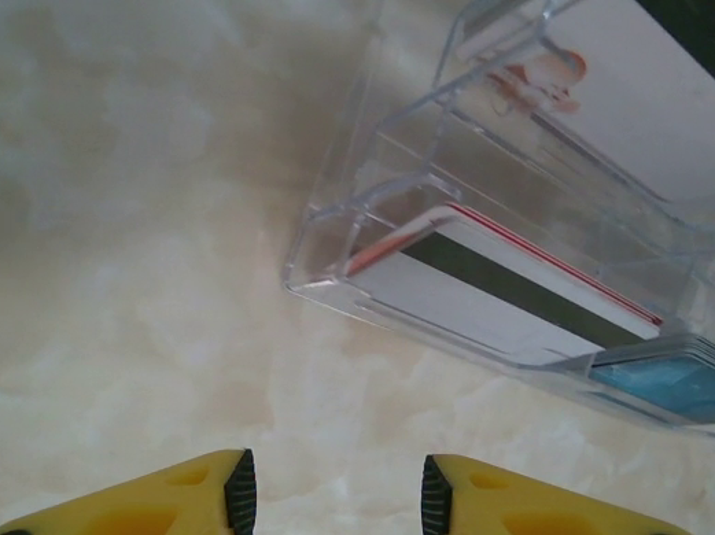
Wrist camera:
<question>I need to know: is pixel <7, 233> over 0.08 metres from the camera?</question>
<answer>Yes</answer>
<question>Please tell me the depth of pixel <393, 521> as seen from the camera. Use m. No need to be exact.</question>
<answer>0.18 metres</answer>
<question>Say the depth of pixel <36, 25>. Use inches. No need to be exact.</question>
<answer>5 inches</answer>
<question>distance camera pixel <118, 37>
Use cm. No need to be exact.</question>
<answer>13 centimetres</answer>
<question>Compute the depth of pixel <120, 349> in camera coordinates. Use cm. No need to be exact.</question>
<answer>14 centimetres</answer>
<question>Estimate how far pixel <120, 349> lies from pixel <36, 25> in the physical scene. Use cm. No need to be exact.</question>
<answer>8 centimetres</answer>
